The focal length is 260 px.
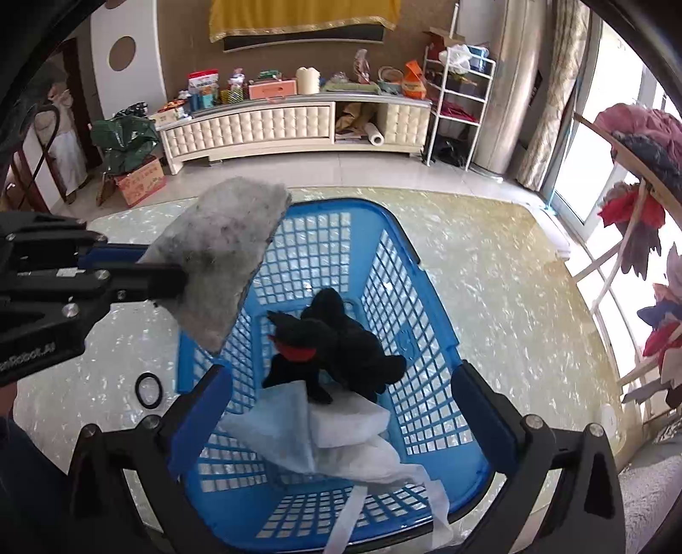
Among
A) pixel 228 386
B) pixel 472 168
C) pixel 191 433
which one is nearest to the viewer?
pixel 191 433

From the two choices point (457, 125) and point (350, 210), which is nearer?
point (350, 210)

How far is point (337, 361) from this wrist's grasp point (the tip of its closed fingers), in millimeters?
47

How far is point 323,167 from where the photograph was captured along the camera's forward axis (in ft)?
4.512

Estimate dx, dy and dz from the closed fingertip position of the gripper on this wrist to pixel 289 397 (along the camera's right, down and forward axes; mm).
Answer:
(-40, 40, 44)

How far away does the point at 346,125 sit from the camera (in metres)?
1.449

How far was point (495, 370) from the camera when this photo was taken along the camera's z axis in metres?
0.267

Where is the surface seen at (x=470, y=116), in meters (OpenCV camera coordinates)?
(0.811, -1.113, 1.246)

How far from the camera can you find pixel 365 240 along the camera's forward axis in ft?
0.828

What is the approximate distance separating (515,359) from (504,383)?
0.130 ft

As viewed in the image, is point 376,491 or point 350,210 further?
point 350,210

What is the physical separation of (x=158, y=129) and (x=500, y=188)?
2233 millimetres

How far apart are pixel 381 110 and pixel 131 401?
178.7cm

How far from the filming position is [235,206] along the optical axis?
0.123 meters

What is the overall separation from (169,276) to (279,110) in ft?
4.965

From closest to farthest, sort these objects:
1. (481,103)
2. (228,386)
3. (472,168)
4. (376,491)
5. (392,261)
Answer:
(228,386)
(376,491)
(392,261)
(481,103)
(472,168)

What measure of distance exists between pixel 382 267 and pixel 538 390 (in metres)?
0.260

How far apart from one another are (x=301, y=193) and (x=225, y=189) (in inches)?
14.13

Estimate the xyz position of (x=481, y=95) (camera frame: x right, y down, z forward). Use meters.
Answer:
(0.828, -1.166, 1.065)

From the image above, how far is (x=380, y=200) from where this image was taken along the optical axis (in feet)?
1.502

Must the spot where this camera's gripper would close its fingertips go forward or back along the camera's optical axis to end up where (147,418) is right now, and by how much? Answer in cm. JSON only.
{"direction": "back", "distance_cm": 7.0}

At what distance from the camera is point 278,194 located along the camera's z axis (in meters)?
0.128

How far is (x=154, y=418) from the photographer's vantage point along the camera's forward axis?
6.1 centimetres

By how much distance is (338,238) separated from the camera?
0.845 ft

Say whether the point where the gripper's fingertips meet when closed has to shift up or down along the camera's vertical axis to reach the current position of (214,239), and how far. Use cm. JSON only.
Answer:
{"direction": "up", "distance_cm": 6.2}

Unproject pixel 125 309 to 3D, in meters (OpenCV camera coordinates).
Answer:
(-0.333, 0.029, 0.296)

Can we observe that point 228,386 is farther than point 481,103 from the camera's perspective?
No
